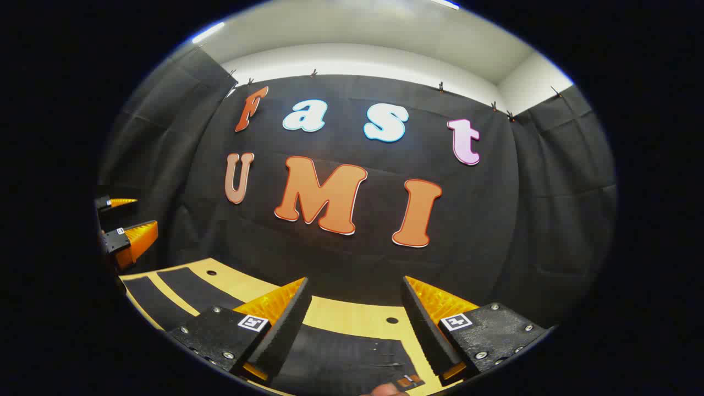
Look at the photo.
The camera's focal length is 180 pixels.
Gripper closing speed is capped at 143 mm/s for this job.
In the actual world, the point at column 262, row 211 is how far from the point at column 365, row 70? (in centimetres)

107.0 cm

In this picture, how far from the camera is the point at column 307, row 262? (in centimetres)

69.3 cm

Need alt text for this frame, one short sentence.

Fisheye view from a gripper facing a black backdrop with colorful letters on it.

distance the point at column 307, row 262 and the table at column 357, row 317
(in centimetres)

33.7 cm

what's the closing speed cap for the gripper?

The gripper's closing speed is capped at 143 mm/s.

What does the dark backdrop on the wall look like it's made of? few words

Black fabric

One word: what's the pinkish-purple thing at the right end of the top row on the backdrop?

Letter

